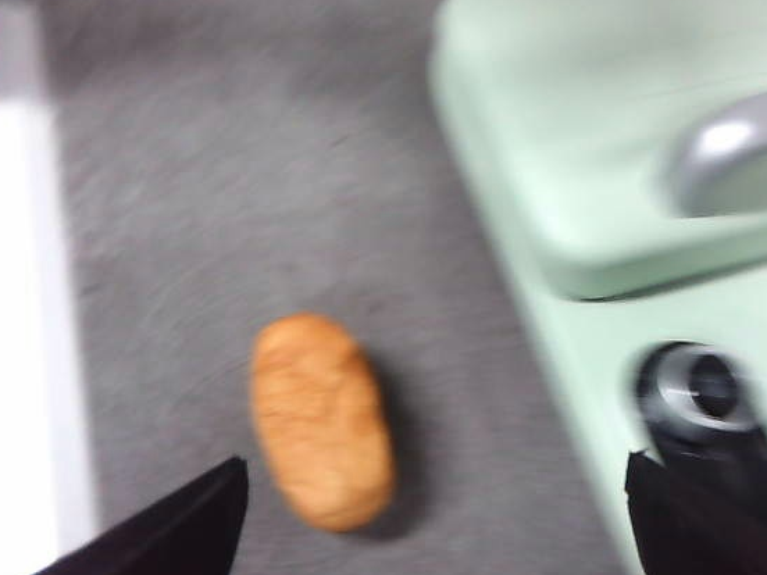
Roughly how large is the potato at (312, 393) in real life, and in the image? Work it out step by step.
Actual span ~ 9.2 cm
Edge pixels: (293, 316), (346, 529)
Apparent span = sqrt((346 - 293)**2 + (529 - 316)**2) = 219 px
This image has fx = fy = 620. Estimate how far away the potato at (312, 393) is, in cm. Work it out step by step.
Distance from the camera = focal length * actual span / apparent span = 620 * 9.2 / 219 = 26.0 cm
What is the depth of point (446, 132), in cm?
37.5
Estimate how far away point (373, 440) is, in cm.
25.1
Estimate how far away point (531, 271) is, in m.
0.27
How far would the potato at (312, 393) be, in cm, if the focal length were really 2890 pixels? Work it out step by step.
Distance from the camera = focal length * actual span / apparent span = 2890 * 9.2 / 219 = 121.4 cm
